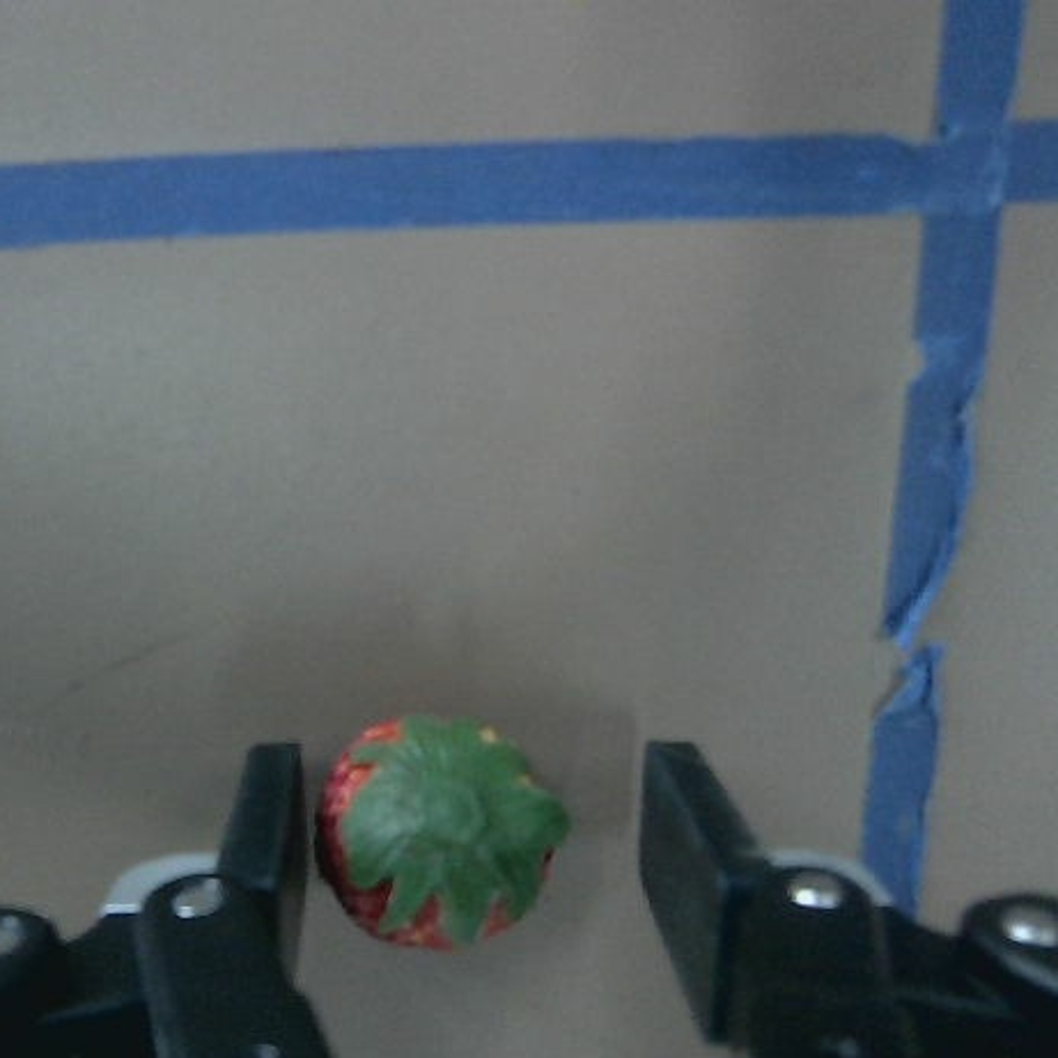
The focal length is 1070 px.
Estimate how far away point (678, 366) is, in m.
0.140
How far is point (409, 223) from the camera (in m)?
0.136
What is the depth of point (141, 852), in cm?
16.0
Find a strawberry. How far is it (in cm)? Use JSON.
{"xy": [437, 827], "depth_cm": 12.9}
